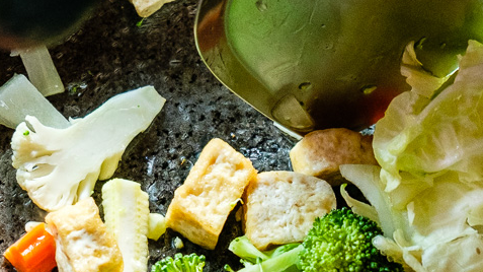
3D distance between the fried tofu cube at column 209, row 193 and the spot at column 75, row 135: 48 millimeters.
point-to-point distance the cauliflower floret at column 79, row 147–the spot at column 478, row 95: 127 millimeters.
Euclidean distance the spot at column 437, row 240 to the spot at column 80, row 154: 118 millimeters.
